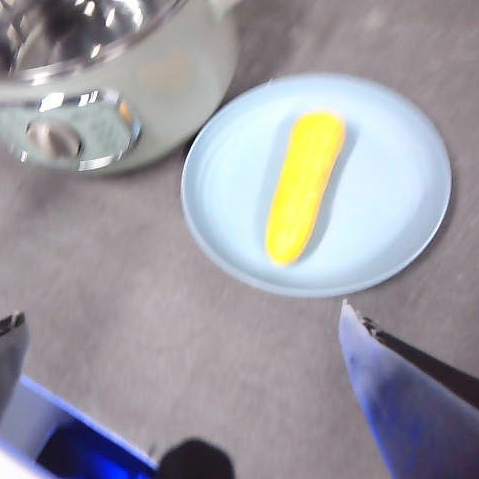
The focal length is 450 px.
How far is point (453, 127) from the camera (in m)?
0.374
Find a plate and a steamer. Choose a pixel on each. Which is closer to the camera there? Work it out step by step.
Plate: at (390, 209), depth ≈ 35.1 cm
Steamer: at (91, 89), depth ≈ 31.7 cm
Compare the depths: 31.7 < 35.1
Answer: steamer
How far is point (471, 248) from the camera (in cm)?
33.0
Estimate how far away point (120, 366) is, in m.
0.350
